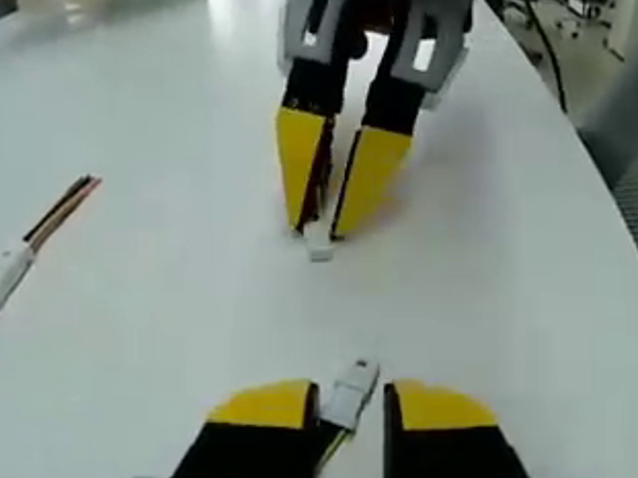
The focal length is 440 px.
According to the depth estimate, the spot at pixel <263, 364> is 14.1 centimetres from the camera.
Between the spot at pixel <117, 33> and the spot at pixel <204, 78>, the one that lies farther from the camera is the spot at pixel <117, 33>.
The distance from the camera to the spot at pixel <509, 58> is 36.4 centimetres.
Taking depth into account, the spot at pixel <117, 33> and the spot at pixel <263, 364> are 52.1 centimetres apart.
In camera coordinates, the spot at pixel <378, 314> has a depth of 15.4 centimetres.
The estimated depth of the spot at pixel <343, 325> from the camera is 15.2 centimetres.
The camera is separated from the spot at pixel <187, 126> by 26.8 centimetres.
